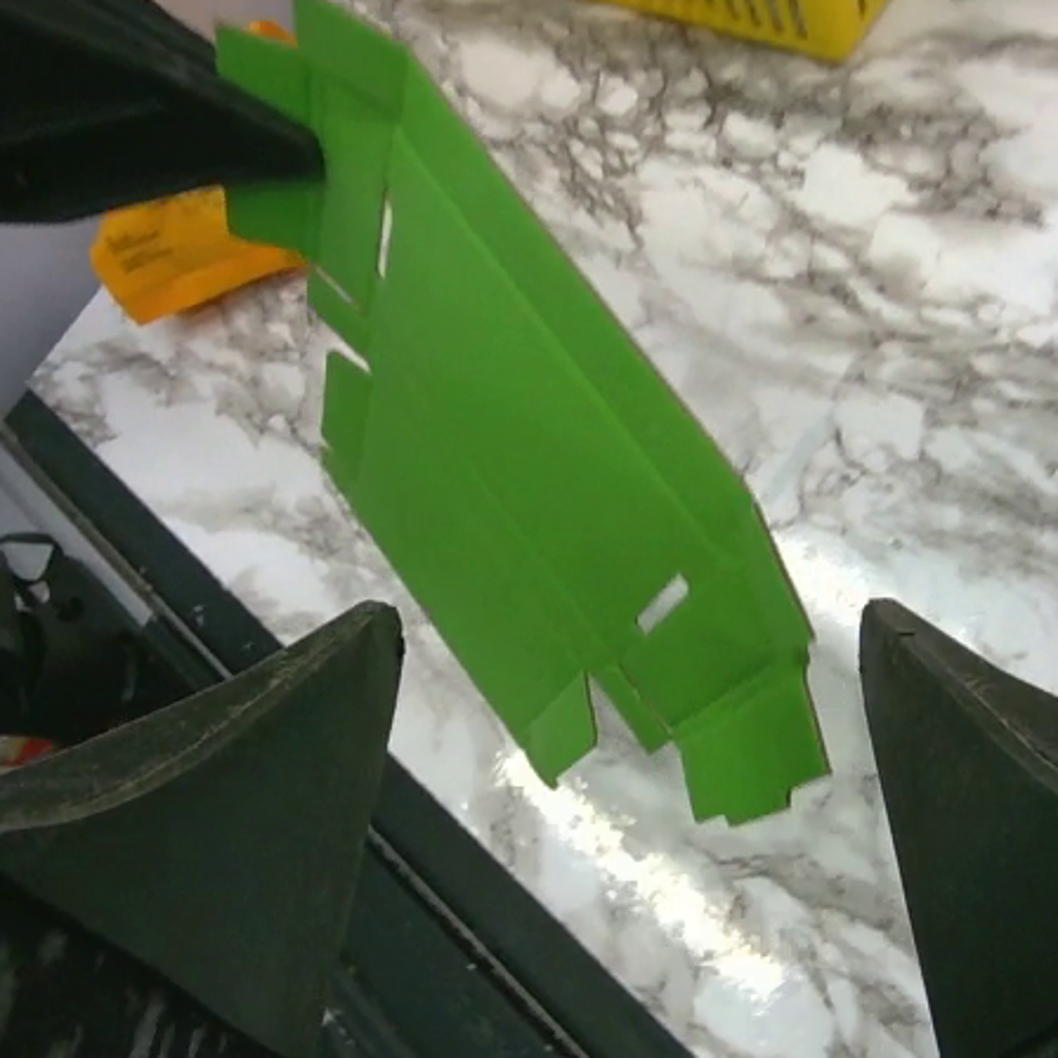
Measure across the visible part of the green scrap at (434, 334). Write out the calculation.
Actual span ≈ 22.8 cm
Opposite edges: (222, 32), (769, 811)
Span in pixels = √((769 − 222)² + (811 − 32)²) = 952 px
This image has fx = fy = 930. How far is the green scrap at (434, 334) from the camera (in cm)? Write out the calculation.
Distance = focal length × actual span / span in pixels = 930 × 22.8 / 952 = 22.3 cm
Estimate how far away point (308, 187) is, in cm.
24.8
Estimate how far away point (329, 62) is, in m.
0.211
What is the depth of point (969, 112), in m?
0.456
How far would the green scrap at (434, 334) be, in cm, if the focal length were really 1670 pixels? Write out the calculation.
Distance = focal length × actual span / span in pixels = 1670 × 22.8 / 952 = 40.0 cm
